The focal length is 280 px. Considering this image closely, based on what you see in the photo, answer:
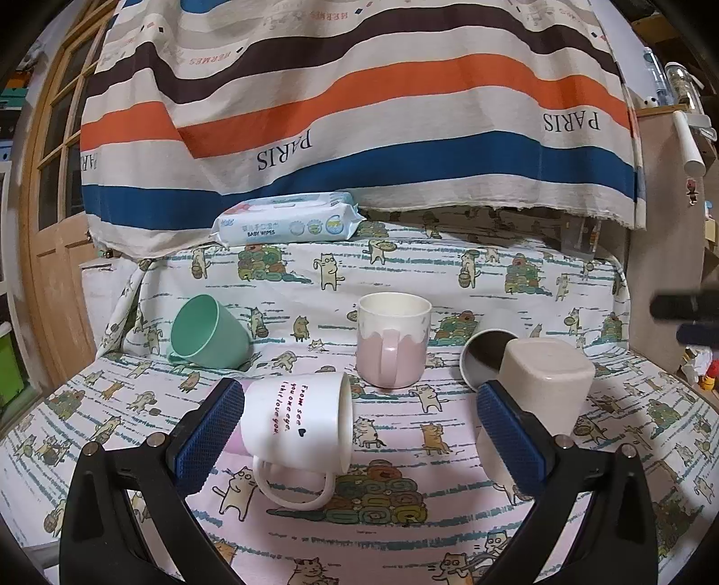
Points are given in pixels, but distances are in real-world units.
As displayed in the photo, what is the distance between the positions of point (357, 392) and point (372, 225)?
282 mm

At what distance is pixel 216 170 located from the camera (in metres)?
0.381

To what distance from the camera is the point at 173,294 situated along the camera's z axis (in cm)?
37.0

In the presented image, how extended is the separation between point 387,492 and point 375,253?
0.284m

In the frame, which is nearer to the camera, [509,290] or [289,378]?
[289,378]

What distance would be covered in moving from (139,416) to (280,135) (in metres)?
0.454

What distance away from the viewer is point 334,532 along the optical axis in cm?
13.3

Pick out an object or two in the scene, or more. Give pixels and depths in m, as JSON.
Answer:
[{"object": "cat-print cloth", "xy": [405, 495], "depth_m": 0.164}, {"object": "glossy white mug", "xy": [295, 421], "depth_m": 0.160}, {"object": "squarish beige cup", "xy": [546, 383], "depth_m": 0.135}]

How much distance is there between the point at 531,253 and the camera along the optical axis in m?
0.376

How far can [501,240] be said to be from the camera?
0.441 m

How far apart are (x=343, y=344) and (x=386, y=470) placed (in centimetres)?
21.9

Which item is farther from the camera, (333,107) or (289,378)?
(333,107)

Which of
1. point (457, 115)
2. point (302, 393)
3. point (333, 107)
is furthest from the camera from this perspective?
point (333, 107)

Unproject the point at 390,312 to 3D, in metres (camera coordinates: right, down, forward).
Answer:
(0.037, 0.014, 0.324)

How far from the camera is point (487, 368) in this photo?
30.3 cm

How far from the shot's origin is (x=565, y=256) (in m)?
0.379

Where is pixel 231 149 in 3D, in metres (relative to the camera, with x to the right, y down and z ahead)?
(-0.205, -0.245, 0.366)

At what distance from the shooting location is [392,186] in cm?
40.4
